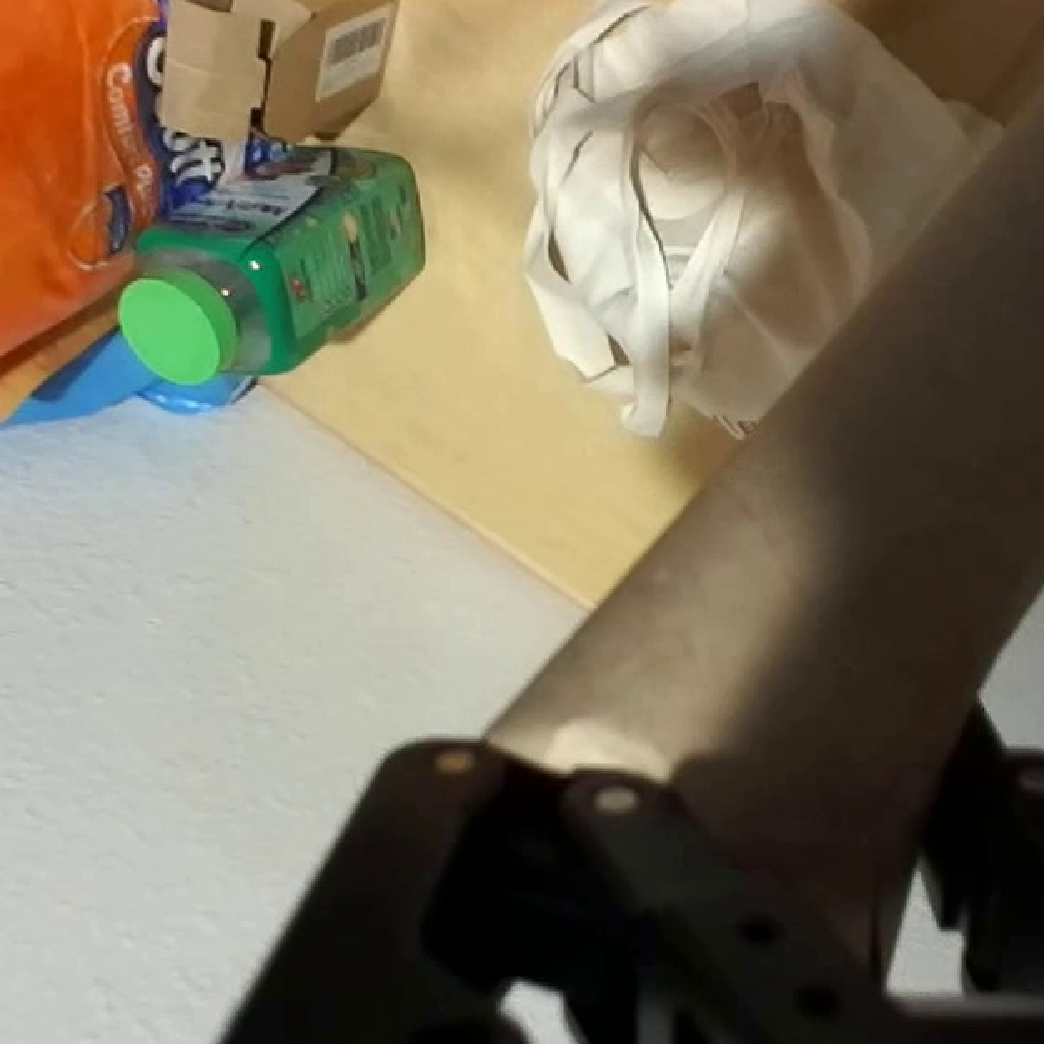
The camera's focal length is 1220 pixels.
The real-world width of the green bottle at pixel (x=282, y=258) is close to 10.5 cm.
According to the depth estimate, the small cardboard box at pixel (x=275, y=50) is 60.7 cm from the camera.
